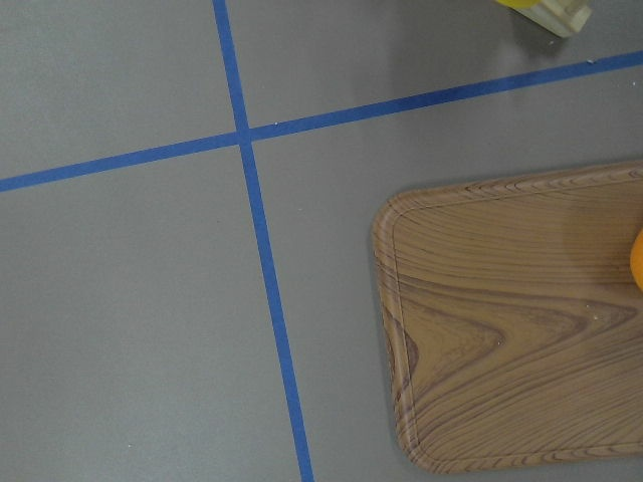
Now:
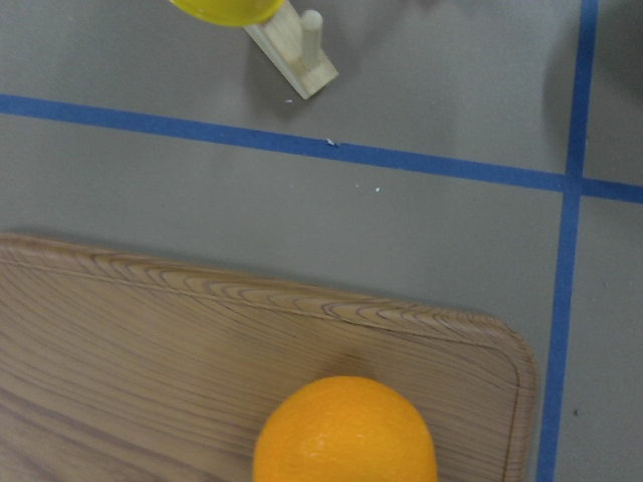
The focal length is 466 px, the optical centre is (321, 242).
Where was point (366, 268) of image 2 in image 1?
[641, 140]
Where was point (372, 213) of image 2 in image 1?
[634, 101]
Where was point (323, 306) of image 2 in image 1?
[629, 173]
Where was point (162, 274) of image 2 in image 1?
[516, 185]
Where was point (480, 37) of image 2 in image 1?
out of view
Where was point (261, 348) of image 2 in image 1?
[597, 211]
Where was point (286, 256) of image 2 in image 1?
[583, 150]
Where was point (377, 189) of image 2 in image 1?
[633, 83]
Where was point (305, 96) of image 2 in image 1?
[567, 35]
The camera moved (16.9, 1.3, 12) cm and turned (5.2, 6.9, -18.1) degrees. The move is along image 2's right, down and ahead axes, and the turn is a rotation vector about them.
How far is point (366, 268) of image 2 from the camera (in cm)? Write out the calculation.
Match in image 1: (641, 140)
Lens distortion: small
Corrected for the turn = (641, 140) rotated by (-5.2, -6.9, 18.1) degrees = (571, 276)
Shift in x = 571 − 366 = 205 px
Pixels from centre = 571 − 321 = 250 px
Depth = (focal length × move right − pixels from centre × move ahead) / shift = (466 × 16.9 − 250 × 12) / 205 = (7875.4 − 3000) / 205 = 4875.4 / 205 = 23.8 cm
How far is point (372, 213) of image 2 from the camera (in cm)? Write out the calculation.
Match in image 1: (634, 101)
Lens distortion: small
Corrected for the turn = (634, 101) rotated by (-5.2, -6.9, 18.1) degrees = (574, 240)
Shift in x = 574 − 372 = 202 px
Pixels from centre = 574 − 321 = 253 px
Depth = (focal length × move right − pixels from centre × move ahead) / shift = (466 × 16.9 − 253 × 12) / 202 = (7875.4 − 3036) / 202 = 4839.4 / 202 = 24.0 cm
